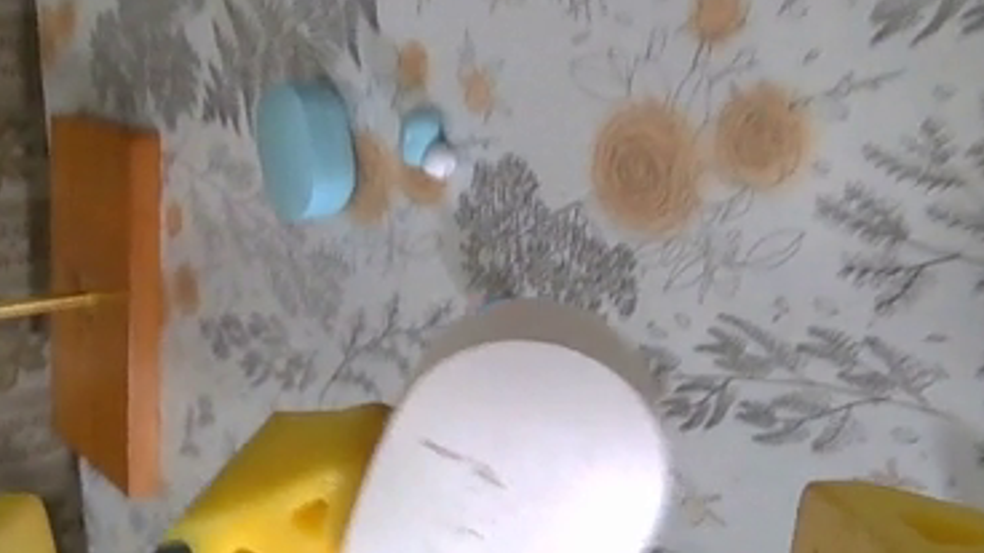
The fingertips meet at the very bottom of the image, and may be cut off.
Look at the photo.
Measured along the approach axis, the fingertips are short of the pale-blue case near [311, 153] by 31.1 cm.
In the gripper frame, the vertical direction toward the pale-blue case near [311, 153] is down.
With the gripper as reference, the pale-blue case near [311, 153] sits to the left.
